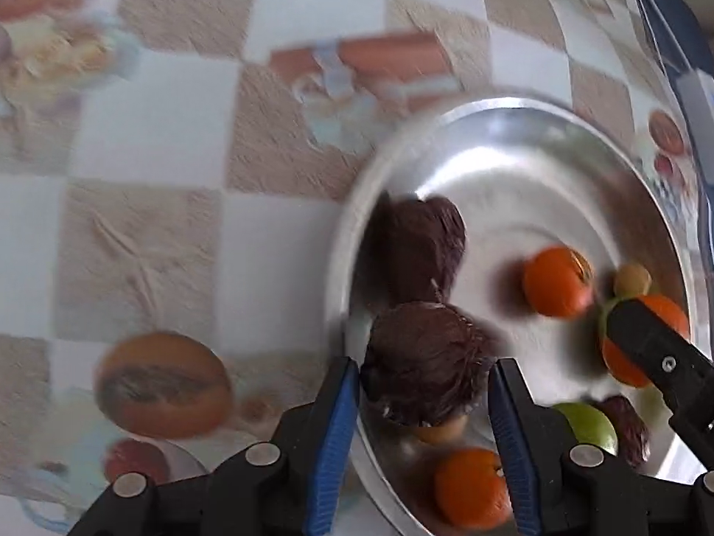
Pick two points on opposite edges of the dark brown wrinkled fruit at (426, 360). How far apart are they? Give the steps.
True size ≈ 4.0 cm
Endpoints: (393, 422), (455, 308)
Size in the image = √((455 - 393)² + (422 - 308)²) = 130 px
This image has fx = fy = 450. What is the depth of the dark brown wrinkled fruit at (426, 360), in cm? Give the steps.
Depth = focal length × true size / size in the image = 450 × 4.0 / 130 = 13.8 cm
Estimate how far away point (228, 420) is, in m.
0.148
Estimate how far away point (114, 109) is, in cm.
14.6
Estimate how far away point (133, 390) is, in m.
0.133
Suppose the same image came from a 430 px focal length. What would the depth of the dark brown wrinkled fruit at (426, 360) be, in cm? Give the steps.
Depth = focal length × true size / size in the image = 430 × 4.0 / 130 = 13.2 cm
